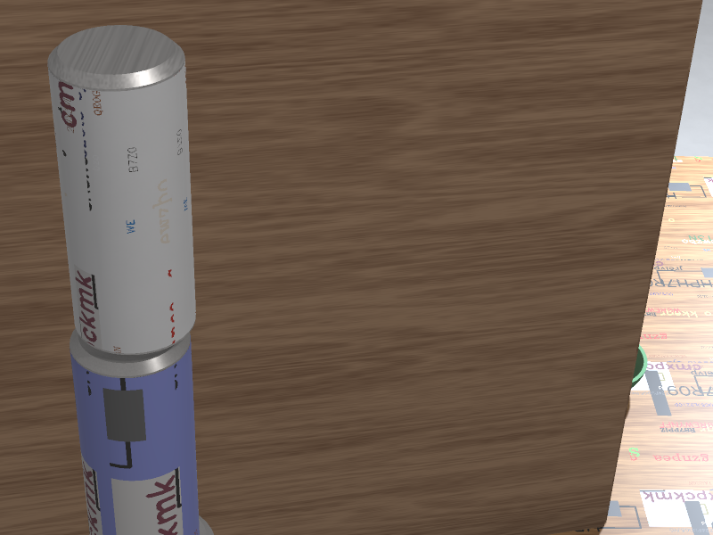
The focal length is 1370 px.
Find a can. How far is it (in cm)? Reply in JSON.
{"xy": [137, 440], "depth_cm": 60.6}
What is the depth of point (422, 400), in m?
0.87
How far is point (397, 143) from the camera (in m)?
0.76
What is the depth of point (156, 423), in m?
0.60
